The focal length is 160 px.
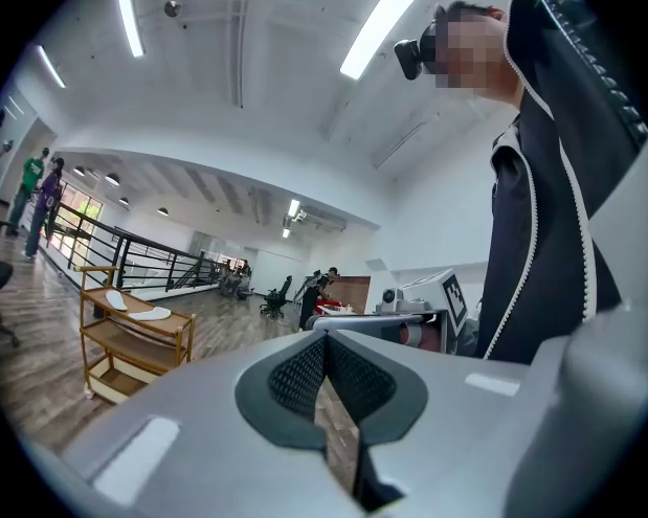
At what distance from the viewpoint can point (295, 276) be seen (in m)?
6.029

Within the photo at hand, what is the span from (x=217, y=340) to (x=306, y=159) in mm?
2733

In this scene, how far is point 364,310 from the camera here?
99.82 inches

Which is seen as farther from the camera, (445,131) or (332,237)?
(332,237)

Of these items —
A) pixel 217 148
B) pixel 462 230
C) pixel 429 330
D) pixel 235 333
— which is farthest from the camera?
pixel 235 333

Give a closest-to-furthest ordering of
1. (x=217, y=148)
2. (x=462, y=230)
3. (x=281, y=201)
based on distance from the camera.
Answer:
(x=462, y=230), (x=217, y=148), (x=281, y=201)

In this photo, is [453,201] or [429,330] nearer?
[429,330]

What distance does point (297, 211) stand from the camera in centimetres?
394.6

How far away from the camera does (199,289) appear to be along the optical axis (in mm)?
3884

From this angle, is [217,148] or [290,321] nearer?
[217,148]

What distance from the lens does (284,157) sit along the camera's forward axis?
1.853 metres

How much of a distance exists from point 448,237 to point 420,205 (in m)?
0.632

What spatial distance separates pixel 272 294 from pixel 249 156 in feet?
12.031

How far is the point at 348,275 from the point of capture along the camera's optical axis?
10.817ft

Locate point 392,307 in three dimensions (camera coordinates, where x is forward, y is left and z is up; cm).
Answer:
(19.6, -9.0, -6.5)

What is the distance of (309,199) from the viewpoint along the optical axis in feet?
6.324

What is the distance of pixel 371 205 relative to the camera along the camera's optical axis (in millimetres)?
2170

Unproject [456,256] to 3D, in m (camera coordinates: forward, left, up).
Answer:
(1.204, -1.231, 0.013)

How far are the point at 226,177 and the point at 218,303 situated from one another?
3.089 meters

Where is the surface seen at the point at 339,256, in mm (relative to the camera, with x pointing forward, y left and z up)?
(3940, -395, 53)

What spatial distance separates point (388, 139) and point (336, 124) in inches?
31.26

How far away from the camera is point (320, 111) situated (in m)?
1.714

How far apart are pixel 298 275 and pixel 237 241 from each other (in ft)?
9.265
